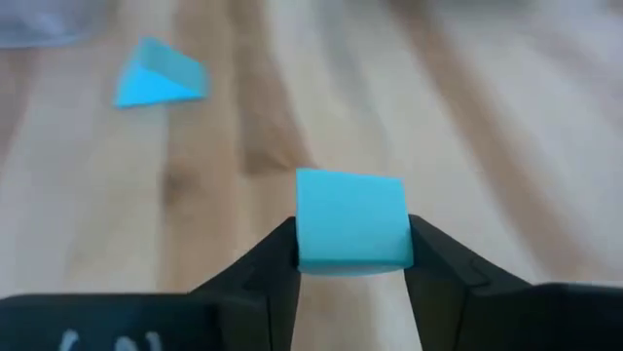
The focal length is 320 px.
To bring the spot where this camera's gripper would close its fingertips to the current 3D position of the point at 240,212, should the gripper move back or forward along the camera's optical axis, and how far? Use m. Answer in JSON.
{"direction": "forward", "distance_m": 0.043}

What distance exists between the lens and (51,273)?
13.7cm

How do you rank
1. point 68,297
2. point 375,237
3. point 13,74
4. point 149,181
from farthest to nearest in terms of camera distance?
point 13,74, point 149,181, point 375,237, point 68,297

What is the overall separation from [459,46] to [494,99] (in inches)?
2.02

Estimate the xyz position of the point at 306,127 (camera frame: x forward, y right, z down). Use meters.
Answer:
(0.180, -0.006, -0.029)

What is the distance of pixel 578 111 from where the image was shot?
18.5cm

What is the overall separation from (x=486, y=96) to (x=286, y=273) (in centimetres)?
17.2

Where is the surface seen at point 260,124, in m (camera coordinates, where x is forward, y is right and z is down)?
(0.181, -0.032, -0.031)

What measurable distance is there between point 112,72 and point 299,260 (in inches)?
7.77

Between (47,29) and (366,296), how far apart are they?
28.2cm

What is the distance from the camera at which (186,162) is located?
167 mm

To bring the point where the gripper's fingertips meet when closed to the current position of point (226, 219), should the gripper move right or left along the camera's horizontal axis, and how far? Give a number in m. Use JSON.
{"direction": "left", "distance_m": 0.053}

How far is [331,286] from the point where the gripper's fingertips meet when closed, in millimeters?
37

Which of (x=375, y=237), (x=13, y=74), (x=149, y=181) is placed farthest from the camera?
(x=13, y=74)

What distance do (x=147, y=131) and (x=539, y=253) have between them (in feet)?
0.684

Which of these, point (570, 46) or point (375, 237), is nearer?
point (375, 237)

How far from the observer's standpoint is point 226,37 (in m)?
0.222

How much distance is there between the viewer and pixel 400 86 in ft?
0.643

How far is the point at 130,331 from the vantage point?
0.036 metres

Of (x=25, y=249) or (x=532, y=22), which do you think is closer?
(x=25, y=249)

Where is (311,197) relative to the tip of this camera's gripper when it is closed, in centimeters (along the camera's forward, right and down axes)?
(-2.1, -1.2, -1.3)

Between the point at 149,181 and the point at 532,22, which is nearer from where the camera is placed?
the point at 149,181

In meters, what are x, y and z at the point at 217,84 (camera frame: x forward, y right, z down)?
(0.197, -0.062, -0.059)

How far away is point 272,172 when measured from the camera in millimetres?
164

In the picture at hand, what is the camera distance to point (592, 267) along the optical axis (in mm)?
138

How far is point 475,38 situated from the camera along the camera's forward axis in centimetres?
22.0

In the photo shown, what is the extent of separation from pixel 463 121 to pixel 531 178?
0.152 feet
